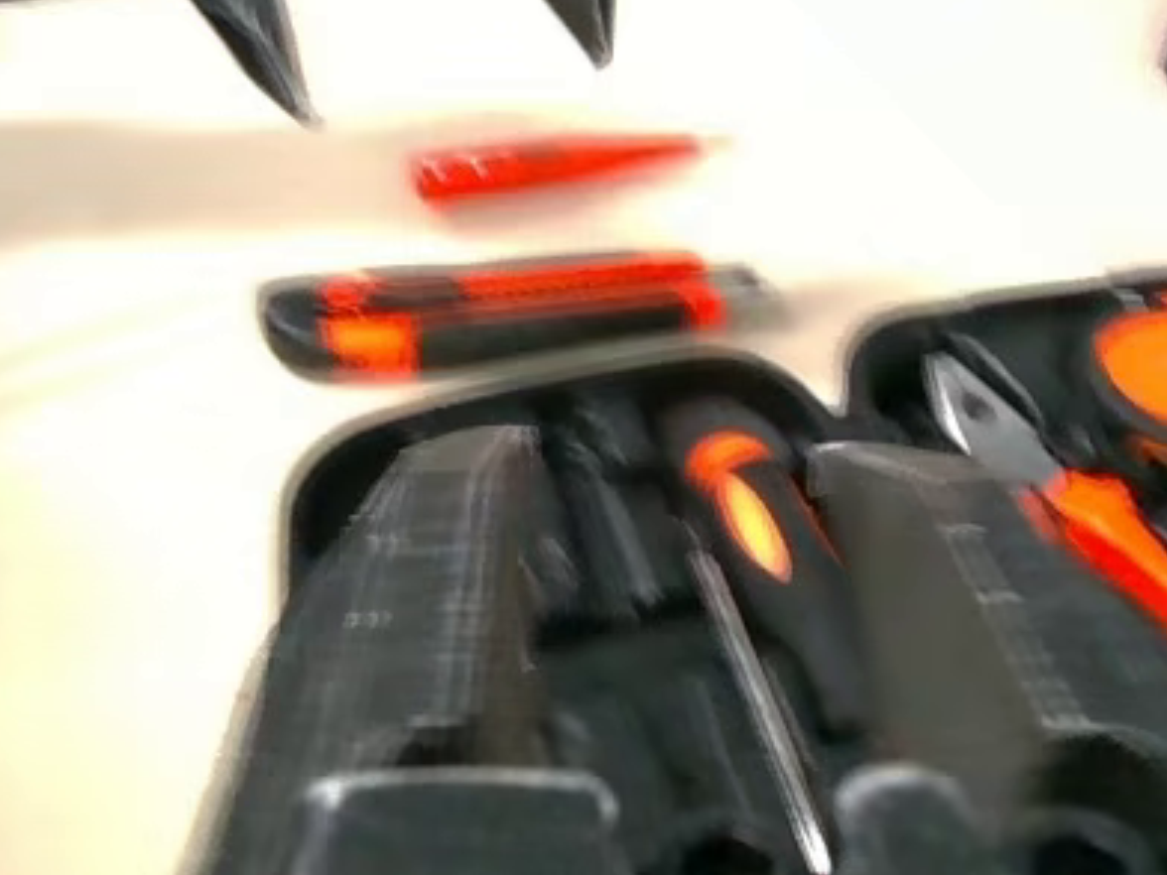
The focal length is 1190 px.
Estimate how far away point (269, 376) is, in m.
0.312
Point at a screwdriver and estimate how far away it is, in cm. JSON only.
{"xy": [370, 322], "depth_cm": 31.1}
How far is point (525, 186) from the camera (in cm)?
36.6
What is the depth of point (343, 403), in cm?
30.6
